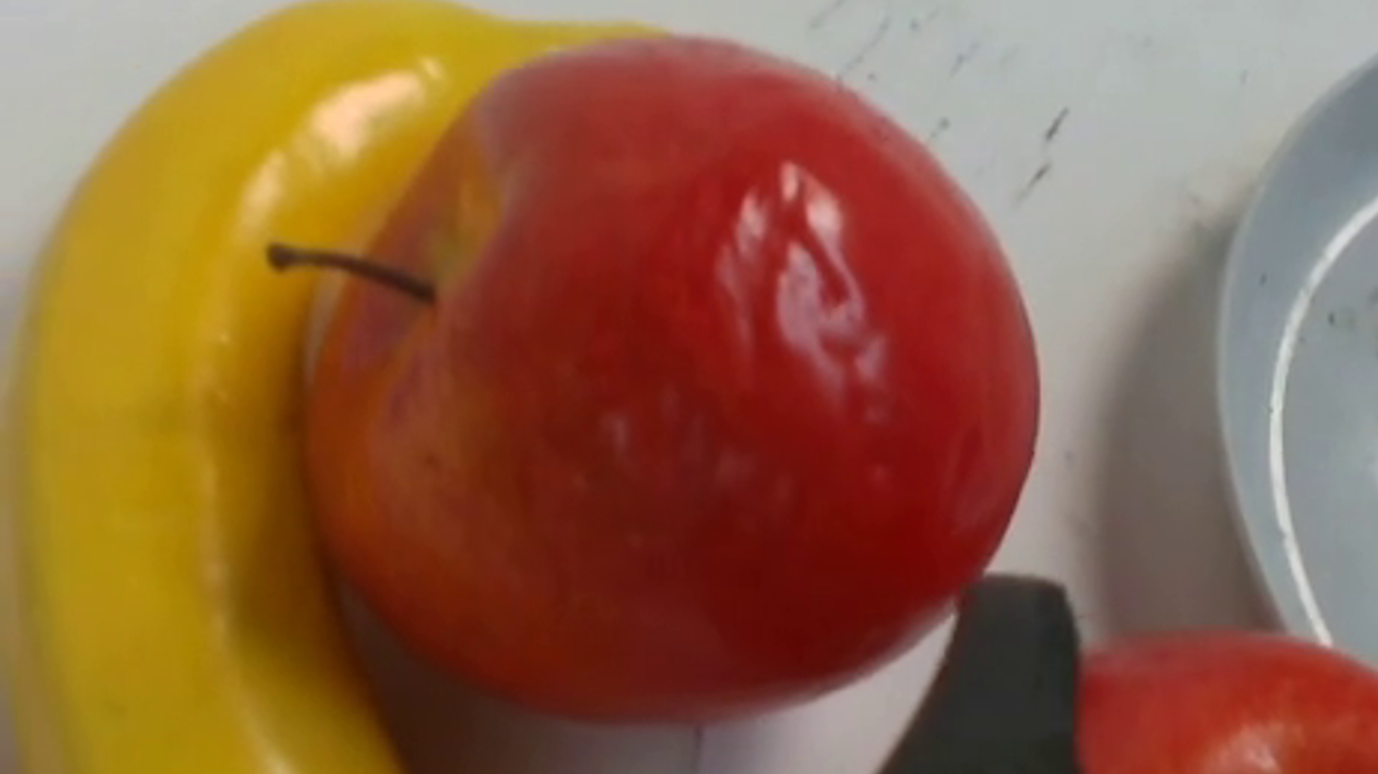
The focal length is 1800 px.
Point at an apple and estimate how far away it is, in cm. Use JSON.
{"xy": [671, 413], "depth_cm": 16.9}
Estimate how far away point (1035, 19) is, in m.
0.295
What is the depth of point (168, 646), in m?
0.188
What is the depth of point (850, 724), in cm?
22.8
